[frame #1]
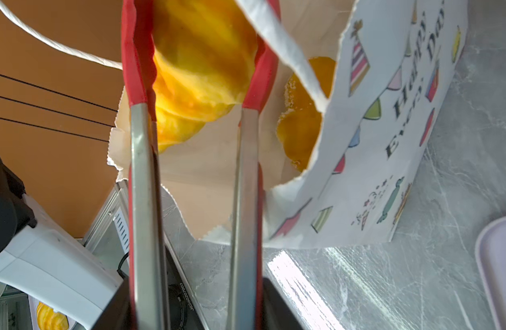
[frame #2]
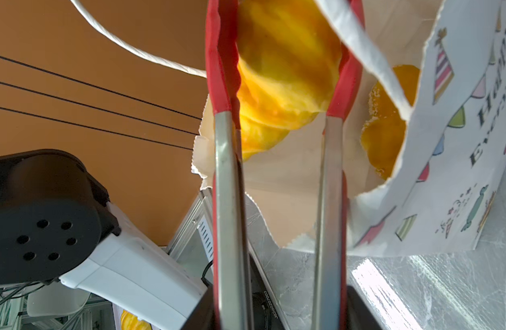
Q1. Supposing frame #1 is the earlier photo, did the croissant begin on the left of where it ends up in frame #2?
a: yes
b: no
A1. a

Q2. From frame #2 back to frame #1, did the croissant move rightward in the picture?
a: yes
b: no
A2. b

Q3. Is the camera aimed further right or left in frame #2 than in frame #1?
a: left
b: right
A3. a

